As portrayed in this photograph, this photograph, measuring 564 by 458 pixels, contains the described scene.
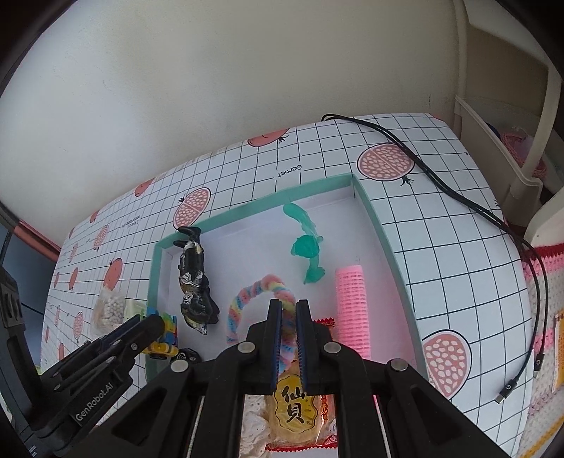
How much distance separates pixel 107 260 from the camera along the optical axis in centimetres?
32.0

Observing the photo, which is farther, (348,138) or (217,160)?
(217,160)

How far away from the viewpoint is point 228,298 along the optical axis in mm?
195

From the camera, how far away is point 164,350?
0.154 metres

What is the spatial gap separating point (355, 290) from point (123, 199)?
0.537m

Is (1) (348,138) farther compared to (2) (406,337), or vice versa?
(1) (348,138)

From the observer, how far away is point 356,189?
7.24 inches

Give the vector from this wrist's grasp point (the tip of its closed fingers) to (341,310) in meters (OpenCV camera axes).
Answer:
(0.036, 0.006, 0.010)

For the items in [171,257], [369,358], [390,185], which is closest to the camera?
[369,358]

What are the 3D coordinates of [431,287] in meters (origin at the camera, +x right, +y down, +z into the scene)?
(0.118, 0.031, 0.145)

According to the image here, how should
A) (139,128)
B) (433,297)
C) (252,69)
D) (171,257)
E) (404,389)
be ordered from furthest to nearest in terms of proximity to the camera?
(139,128) → (252,69) → (171,257) → (433,297) → (404,389)

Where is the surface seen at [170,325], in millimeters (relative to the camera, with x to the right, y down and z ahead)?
(-106, 71, 171)

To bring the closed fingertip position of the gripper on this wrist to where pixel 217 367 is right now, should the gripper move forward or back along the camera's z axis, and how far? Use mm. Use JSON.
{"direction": "back", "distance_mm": 66}

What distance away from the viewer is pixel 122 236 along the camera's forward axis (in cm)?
33.1

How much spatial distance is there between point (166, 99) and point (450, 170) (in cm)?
47.6

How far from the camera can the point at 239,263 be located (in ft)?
0.684

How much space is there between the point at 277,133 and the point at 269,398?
327mm

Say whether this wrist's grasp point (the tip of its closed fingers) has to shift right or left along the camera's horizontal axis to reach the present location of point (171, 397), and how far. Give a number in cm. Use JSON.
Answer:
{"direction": "left", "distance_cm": 3.5}

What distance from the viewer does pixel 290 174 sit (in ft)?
0.817

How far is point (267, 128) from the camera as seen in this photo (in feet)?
1.218

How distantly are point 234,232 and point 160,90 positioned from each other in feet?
1.123

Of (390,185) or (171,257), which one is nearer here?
(390,185)

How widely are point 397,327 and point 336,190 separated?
0.132 meters

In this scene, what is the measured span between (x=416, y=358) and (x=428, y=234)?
0.108 meters

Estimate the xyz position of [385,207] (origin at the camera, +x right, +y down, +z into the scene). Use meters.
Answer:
(0.095, -0.040, 0.190)

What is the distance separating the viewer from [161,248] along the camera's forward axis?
0.753 ft

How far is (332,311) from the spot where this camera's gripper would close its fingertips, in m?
0.049
